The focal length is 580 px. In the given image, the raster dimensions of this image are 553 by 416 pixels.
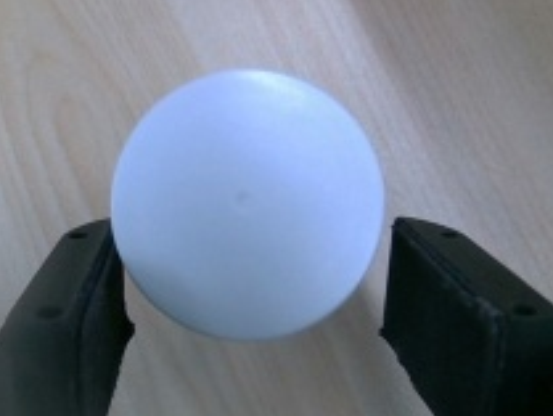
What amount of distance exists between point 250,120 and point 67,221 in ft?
0.24

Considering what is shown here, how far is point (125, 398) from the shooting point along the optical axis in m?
0.14

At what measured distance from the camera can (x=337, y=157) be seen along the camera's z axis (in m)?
0.09

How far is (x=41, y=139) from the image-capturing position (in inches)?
5.54

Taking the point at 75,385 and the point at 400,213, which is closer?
the point at 75,385

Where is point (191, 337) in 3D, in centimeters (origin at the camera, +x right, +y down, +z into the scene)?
(-2.1, 3.1, 13.7)

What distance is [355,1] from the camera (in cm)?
14.4

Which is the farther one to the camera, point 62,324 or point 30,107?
point 30,107

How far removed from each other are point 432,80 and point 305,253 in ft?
0.25

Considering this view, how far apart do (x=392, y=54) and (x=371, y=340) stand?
0.223 ft

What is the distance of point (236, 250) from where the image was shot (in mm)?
85

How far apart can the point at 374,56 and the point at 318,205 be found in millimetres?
70

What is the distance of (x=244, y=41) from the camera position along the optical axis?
143 mm

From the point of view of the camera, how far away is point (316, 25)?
0.14 metres

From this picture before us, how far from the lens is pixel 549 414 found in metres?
0.07

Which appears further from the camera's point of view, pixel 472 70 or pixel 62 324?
pixel 472 70

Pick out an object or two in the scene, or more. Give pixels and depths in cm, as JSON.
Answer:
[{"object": "white dome", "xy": [247, 205], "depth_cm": 8.5}]

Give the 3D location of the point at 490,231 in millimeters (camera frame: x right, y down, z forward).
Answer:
(49, 6, 139)
